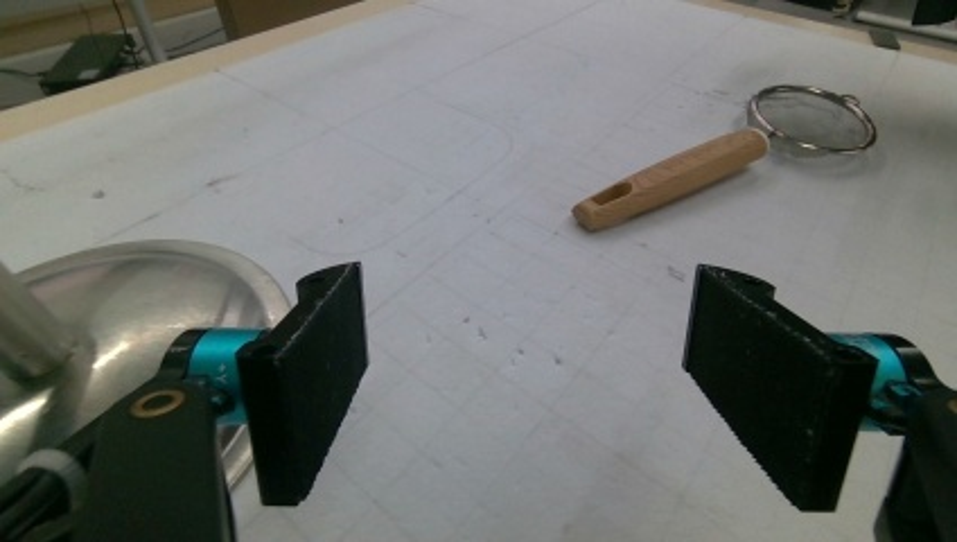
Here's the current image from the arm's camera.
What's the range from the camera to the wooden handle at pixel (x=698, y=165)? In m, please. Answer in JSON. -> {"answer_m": 0.248}
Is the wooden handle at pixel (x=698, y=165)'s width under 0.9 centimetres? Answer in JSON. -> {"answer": false}
